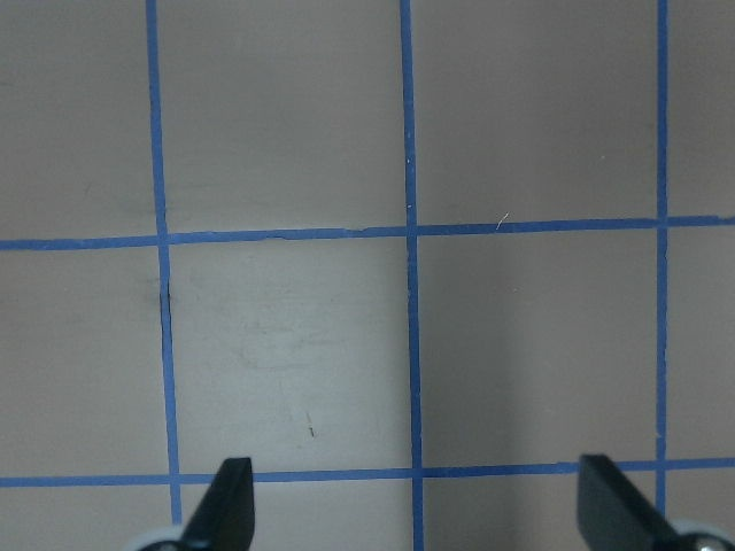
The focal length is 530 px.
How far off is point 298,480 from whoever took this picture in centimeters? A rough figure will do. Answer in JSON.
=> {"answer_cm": 53}
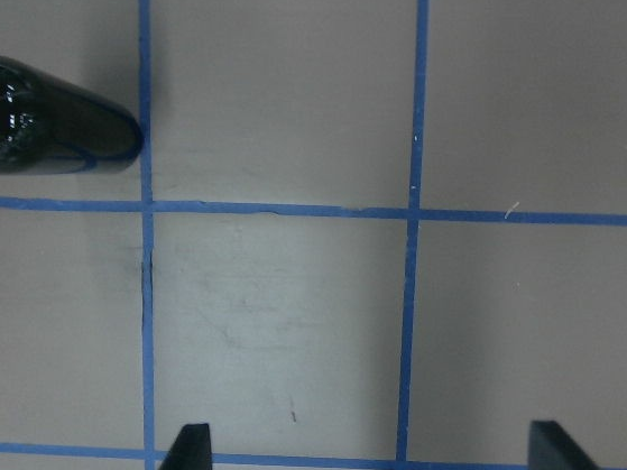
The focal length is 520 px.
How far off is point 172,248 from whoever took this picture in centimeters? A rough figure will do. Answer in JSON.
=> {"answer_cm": 48}
